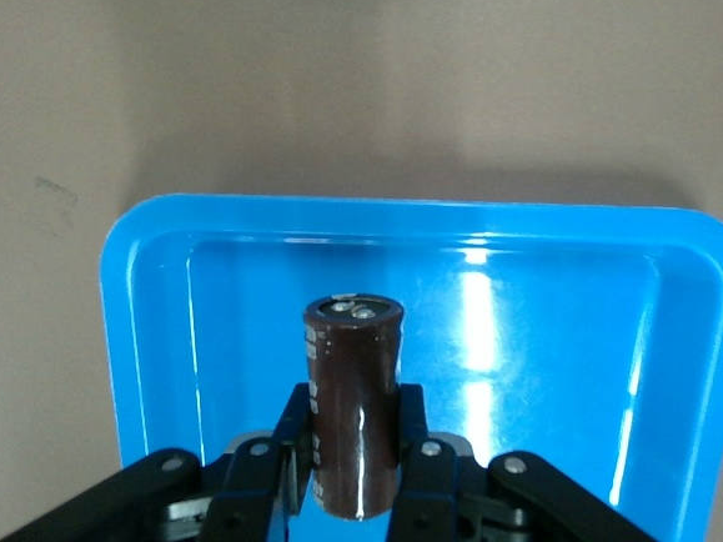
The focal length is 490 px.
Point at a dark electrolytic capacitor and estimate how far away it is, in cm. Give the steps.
Position in the image: (351, 329)
Edges: (354, 295), (354, 518)
Span in the image = 518 - 295 = 223 px
Actual span ≈ 6.4 cm
Distance from the camera = focal length * actual span / span in the image = 490 * 6.4 / 223 = 14.1 cm
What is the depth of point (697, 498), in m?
0.21
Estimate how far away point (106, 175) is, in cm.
21.5
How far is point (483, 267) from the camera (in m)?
0.22
